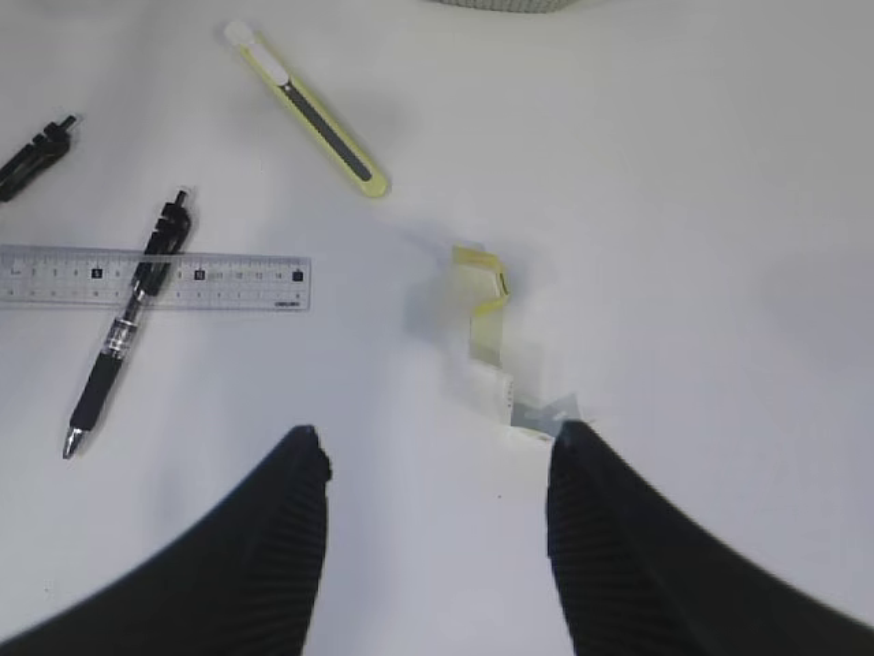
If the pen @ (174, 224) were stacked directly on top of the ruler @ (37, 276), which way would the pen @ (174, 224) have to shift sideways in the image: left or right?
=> left
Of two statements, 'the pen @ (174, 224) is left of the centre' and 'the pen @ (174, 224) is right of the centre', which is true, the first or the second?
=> the first
